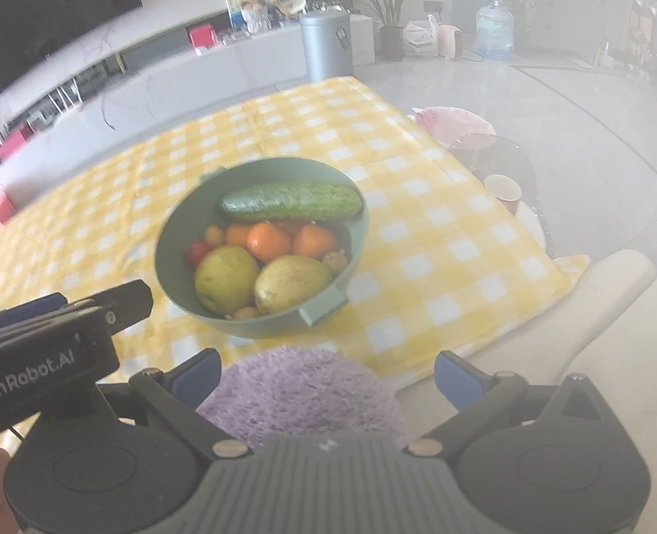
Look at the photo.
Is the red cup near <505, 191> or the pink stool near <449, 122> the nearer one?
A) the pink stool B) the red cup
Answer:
B)
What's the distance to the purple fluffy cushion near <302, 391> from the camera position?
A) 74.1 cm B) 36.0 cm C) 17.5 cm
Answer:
C)
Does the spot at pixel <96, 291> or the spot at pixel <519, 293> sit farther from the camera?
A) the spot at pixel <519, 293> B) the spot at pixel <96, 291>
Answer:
B)
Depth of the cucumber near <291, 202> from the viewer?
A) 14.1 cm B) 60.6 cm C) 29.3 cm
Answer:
C)
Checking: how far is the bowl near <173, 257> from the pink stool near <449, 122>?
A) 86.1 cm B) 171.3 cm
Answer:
A)
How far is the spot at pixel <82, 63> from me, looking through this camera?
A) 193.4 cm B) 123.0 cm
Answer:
B)
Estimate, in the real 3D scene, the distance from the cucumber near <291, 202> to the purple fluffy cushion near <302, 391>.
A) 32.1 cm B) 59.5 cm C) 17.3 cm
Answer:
C)
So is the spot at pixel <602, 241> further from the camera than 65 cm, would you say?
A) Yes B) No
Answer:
A)
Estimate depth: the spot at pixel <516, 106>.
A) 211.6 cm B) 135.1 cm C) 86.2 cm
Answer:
B)
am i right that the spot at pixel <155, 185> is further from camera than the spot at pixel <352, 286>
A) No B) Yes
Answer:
B)
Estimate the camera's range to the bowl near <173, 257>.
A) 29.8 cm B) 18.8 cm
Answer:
A)
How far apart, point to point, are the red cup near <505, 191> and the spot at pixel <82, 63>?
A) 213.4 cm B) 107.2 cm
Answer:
A)
